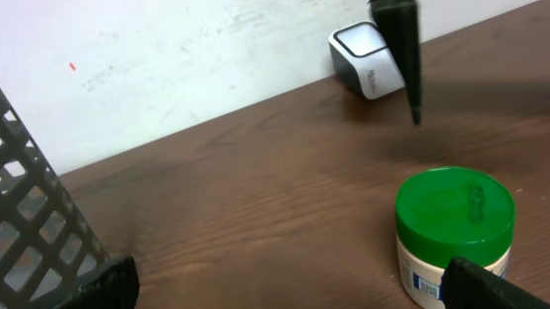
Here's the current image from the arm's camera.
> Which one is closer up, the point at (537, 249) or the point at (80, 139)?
The point at (537, 249).
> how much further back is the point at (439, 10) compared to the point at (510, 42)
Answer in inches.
3.2 inches.
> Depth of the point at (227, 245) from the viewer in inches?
13.1 inches.
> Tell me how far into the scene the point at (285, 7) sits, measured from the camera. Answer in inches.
21.4 inches.
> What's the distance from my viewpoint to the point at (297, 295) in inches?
10.3 inches.
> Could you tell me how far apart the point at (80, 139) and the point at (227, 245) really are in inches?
15.9 inches.
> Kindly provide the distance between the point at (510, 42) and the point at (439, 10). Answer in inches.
5.7 inches.
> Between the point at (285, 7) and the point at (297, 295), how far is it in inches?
18.2 inches.
